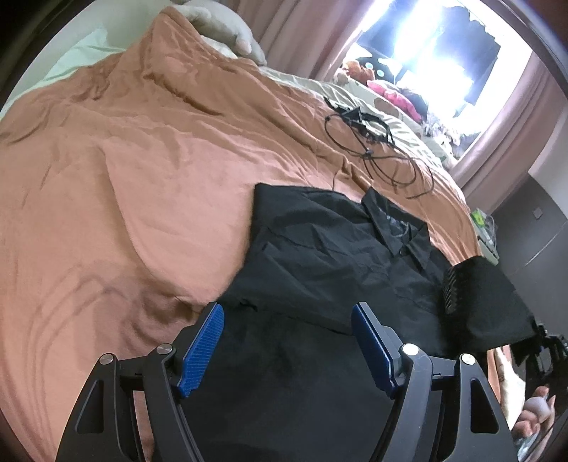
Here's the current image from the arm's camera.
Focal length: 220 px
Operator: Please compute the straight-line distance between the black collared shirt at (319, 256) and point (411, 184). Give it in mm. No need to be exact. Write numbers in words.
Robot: Four hundred ninety-eight millimetres
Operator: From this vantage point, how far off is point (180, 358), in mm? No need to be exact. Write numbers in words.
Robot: Sixty-six millimetres
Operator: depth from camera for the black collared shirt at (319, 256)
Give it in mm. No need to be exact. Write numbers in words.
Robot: Two hundred forty-eight millimetres
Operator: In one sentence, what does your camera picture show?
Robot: It shows a black collared shirt laid out on a peach-orange bed cover, with a gripper's blue and black fingers in the foreground.
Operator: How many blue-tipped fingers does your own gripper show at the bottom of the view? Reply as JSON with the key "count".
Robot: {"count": 2}
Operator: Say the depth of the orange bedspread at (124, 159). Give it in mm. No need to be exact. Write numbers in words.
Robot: Two hundred forty millimetres
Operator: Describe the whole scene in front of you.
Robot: A black collared shirt is spread out on a bed with a wrinkled peach-orange cover, and part of it is raised on the right beside another gripper. A black cable lies on the bed beyond the shirt. In the background there are stuffed toys and a bright window with curtains and dark clothes hanging in front of it.
